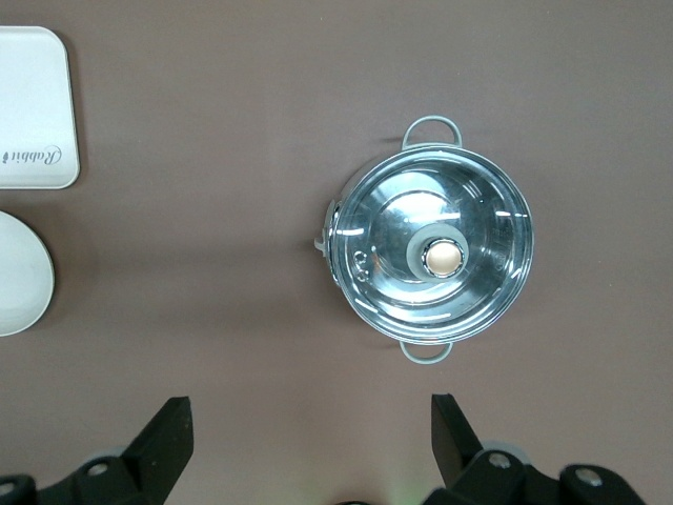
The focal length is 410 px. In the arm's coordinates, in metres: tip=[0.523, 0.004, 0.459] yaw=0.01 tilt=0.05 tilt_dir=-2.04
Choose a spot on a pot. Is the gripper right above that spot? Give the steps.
Pot: at (426, 241)
Going straight down, the gripper lands at: (334, 257)
Offset right in the picture: about 0.102 m
Offset up in the picture: about 0.026 m
Picture right, in the arm's axes = (cos(yaw), sin(yaw)) = (cos(0.01), sin(0.01)) = (1.000, 0.010)
Picture up, in the arm's axes = (-sin(yaw), cos(yaw)) = (-0.010, 1.000)
Move = offset right * picture right + offset up * picture up = 0.102 * (1.000, 0.010) + 0.026 * (-0.010, 1.000) = (0.102, 0.027) m
New position = tip + move = (0.523, 0.004) + (0.102, 0.027) = (0.625, 0.031) m
Distance to move = sqrt(0.102^2 + 0.027^2) = 0.106 m
Lined up (within 0.02 m)? 0.106 >= 0.02, so no
